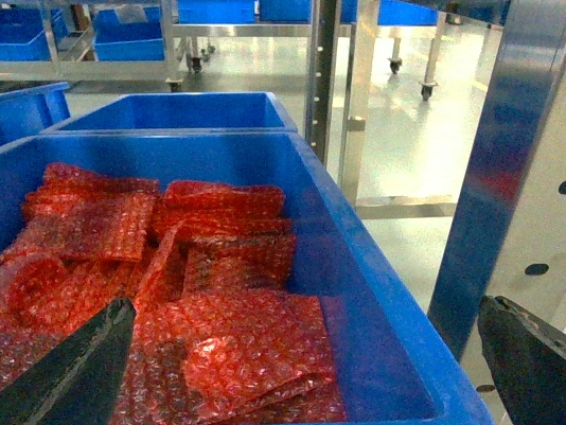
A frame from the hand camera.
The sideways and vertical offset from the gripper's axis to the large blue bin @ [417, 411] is 4.3 centimetres right and 6.0 centimetres down.
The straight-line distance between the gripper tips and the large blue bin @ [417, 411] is 7.6 centimetres.
